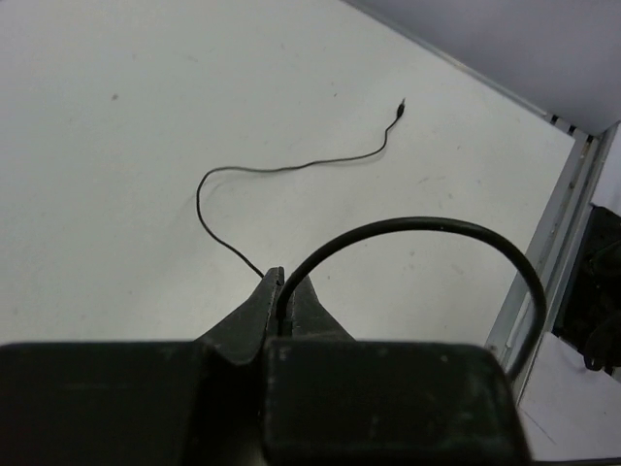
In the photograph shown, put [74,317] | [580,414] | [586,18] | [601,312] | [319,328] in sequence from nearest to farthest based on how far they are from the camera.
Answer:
[319,328] → [74,317] → [580,414] → [601,312] → [586,18]

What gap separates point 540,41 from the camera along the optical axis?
1.787 feet

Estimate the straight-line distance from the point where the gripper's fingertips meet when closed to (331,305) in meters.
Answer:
0.22

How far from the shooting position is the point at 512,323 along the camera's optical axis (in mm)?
391

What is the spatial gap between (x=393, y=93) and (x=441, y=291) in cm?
28.5

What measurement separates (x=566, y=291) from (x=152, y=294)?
430 mm

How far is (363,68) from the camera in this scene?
0.54 meters

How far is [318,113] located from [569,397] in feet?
1.33

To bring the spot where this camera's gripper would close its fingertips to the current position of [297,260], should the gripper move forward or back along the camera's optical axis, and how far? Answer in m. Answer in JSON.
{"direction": "forward", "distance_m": 0.230}

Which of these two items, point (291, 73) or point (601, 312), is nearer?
point (601, 312)

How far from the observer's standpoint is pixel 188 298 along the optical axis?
344 millimetres

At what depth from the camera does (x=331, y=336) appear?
0.273ft

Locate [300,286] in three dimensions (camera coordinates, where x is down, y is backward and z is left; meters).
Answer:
(0.017, -0.126, 0.001)

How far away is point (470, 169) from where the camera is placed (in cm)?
47.9

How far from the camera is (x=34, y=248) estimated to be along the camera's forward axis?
34.0 cm

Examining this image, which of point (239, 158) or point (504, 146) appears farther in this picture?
point (504, 146)

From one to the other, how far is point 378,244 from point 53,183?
0.33 meters

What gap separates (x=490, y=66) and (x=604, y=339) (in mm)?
434

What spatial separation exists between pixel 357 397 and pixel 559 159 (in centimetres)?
60.9

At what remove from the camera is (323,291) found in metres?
0.37

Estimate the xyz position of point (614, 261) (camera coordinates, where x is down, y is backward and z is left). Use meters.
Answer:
(0.026, -0.399, -0.330)

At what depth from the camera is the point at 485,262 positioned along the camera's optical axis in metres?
0.42

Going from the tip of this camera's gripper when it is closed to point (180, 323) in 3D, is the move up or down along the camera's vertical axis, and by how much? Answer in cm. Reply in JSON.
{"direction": "down", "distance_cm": 5.9}

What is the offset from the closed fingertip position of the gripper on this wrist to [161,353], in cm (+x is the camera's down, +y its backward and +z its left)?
(-0.6, 11.6, 0.7)

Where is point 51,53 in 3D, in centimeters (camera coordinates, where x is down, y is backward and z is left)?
(-21.8, -45.0, 30.0)

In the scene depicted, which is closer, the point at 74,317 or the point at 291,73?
the point at 74,317

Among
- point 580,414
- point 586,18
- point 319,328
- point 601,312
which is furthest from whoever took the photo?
point 586,18
